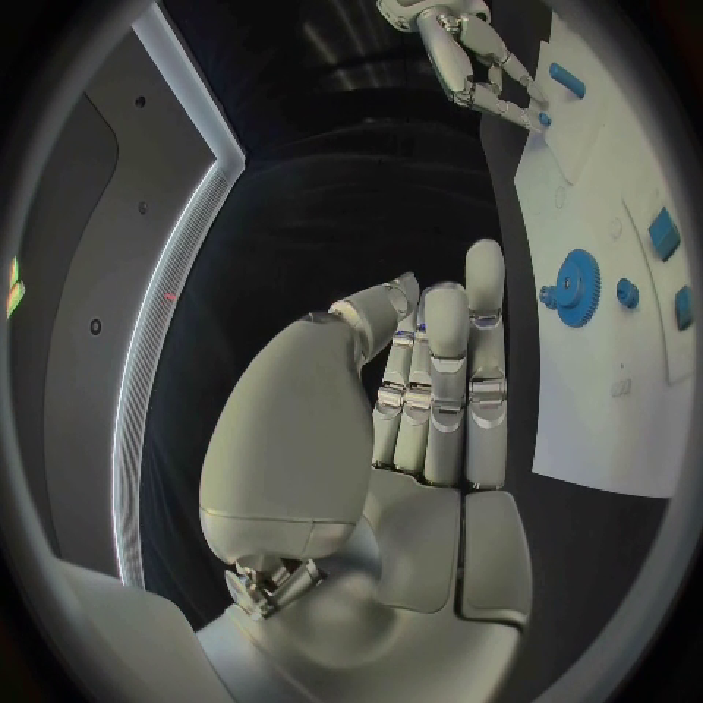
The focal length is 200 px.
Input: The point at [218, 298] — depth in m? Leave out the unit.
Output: 0.913
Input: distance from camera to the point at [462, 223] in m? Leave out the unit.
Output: 0.749
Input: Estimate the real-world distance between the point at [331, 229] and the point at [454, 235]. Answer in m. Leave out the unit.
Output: 0.552
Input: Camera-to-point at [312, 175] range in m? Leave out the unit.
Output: 0.987
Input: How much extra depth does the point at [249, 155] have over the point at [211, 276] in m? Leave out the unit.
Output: 0.206
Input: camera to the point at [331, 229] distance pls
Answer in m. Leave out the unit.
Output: 0.855
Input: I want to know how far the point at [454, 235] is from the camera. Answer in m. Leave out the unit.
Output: 0.741
